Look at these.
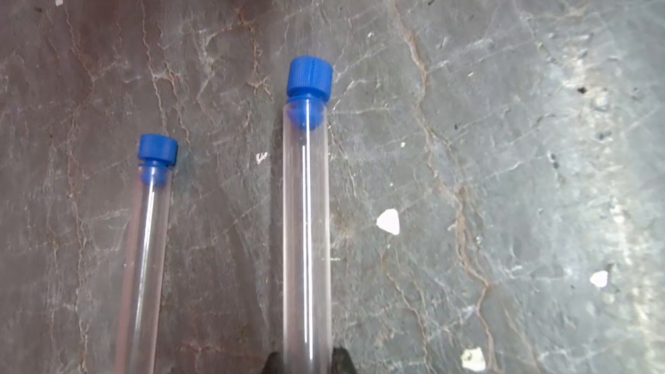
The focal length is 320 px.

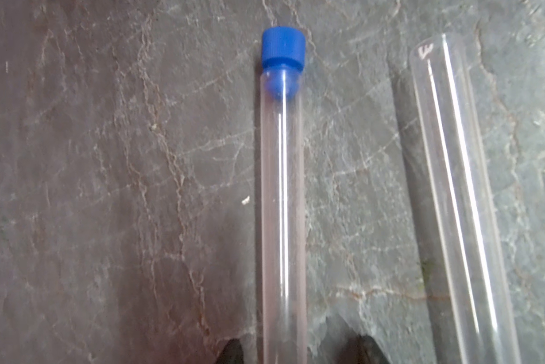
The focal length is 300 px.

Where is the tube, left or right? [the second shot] right
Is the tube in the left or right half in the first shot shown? left
